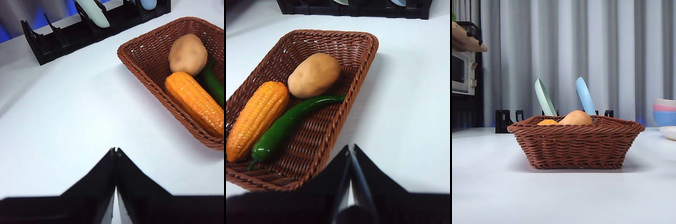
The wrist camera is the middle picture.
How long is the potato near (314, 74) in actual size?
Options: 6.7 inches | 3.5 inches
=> 3.5 inches
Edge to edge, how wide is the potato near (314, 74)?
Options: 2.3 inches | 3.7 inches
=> 2.3 inches
